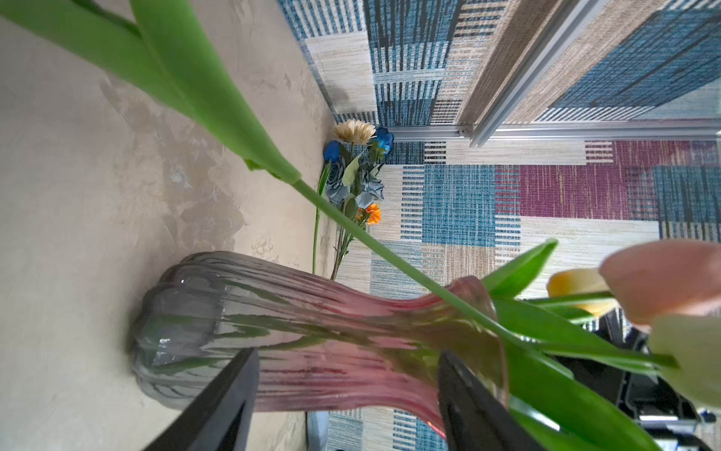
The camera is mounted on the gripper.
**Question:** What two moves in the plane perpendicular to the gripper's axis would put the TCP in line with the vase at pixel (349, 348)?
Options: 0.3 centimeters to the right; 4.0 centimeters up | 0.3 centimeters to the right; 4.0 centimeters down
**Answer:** 0.3 centimeters to the right; 4.0 centimeters down

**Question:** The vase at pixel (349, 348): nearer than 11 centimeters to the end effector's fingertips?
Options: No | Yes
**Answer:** Yes

